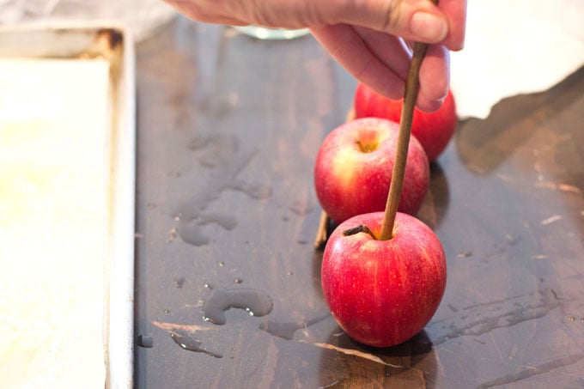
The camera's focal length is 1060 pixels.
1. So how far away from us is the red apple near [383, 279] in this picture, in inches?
21.9 in
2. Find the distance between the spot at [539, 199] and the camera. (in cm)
69.7 cm
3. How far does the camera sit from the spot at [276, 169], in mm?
734 mm
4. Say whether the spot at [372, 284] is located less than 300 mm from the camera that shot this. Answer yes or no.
no
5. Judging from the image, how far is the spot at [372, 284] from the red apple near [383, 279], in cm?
0.7 cm
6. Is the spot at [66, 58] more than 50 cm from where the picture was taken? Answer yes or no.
yes
